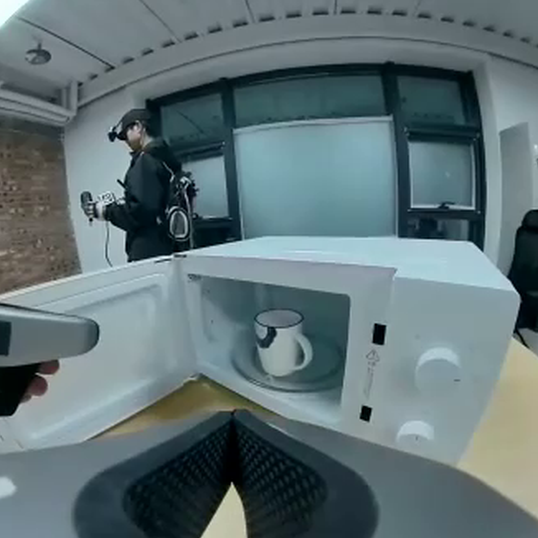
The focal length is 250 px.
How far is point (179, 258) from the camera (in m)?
0.413
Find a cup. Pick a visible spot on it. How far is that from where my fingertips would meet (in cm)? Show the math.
Where the fingertips would meet: pixel (220, 410), depth ≈ 10.7 cm
Cup: pixel (281, 344), depth ≈ 36.1 cm
Forward = object depth - fingertip depth = 36.1 - 10.7 = 25.4 cm
Right of the fingertips ≈ 7.4 cm
Down from the fingertips ≈ 2.3 cm
Total distance = sqrt(forward^2 + right^2 + down^2) = sqrt(25.4^2 + 7.4^2 + 2.3^2) = 26.6 cm
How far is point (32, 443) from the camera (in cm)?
26.0
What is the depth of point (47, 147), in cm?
230.3
